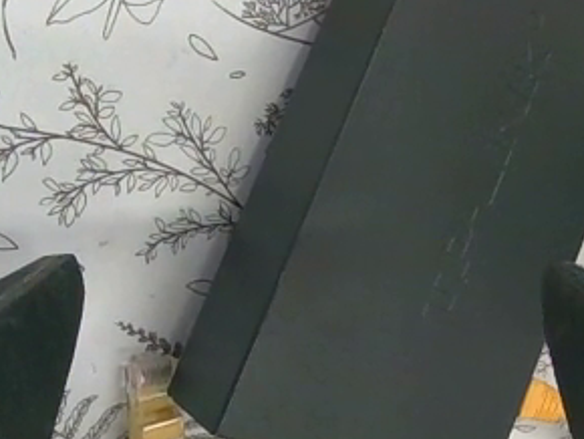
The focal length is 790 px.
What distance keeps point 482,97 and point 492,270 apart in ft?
0.15

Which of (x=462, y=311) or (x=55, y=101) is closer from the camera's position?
(x=55, y=101)

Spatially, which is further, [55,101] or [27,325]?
[55,101]

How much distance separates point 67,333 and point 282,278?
0.157ft

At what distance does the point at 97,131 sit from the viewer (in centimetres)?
17.6

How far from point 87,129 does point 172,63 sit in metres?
0.03

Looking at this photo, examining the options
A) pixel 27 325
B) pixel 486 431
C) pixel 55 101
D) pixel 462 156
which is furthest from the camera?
pixel 486 431

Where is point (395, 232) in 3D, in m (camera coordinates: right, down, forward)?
(0.025, 0.003, 0.189)

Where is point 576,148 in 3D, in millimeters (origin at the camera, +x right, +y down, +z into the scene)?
(81, -20, 222)

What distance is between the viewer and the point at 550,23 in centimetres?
20.5

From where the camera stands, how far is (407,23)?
0.18 meters

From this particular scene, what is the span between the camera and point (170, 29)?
17.8 cm

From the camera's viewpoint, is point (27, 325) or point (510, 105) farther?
point (510, 105)

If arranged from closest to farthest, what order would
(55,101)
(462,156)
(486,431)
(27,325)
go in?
(27,325), (55,101), (462,156), (486,431)

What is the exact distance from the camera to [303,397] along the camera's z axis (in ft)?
0.60

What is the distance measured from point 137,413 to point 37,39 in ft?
0.29

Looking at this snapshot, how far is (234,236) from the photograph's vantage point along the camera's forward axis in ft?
0.63

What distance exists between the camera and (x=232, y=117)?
19.2 cm

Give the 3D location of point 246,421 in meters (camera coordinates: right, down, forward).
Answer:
(-0.010, 0.044, 0.176)

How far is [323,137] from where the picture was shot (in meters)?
0.18

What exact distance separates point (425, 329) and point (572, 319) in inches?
2.82

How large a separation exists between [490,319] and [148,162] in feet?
0.33

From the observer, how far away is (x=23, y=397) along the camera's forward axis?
12.5 centimetres
